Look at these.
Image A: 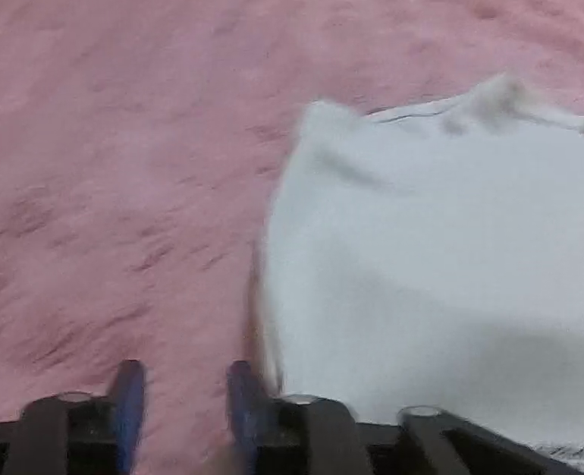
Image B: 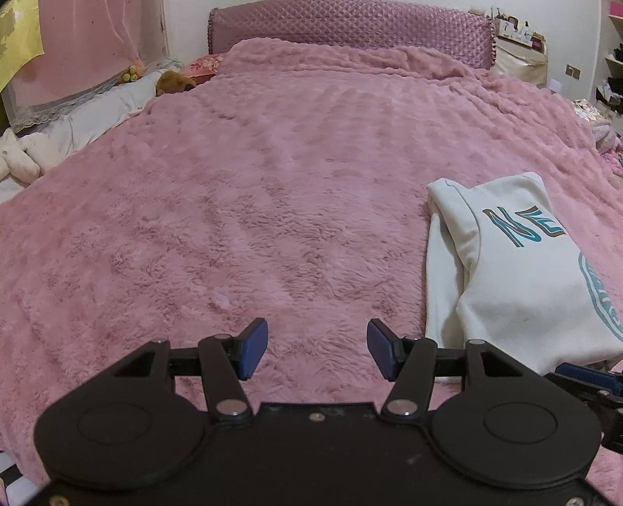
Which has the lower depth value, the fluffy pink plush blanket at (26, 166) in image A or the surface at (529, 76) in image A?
The fluffy pink plush blanket at (26, 166) in image A.

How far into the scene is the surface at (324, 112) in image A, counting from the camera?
294 mm.

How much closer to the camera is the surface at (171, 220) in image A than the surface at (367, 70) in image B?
914 mm.

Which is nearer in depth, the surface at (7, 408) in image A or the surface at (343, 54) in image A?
The surface at (7, 408) in image A.

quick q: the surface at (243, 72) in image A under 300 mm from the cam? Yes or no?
No.

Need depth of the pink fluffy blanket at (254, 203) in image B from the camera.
396 mm.

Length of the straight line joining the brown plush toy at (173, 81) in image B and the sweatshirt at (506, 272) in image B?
1580 mm.

